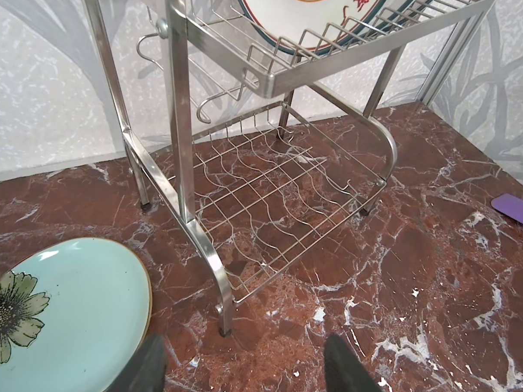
gripper pushed 30 inches where it points... still short of the rack seen at (251, 219)? Answer: No.
Give the horizontal offset in the image from the fingertips to the flower seen at (1, 320). Use inches. Positive means right. Answer: -11.5
What's the lateral misalignment of the celadon plate seen at (56, 329) relative to the jaws? Use inches. Count right as positive. Answer: -9.0
Tool tip moves 10 inches along its heading. Still short of the flower seen at (1, 320) afterwards? Answer: No.
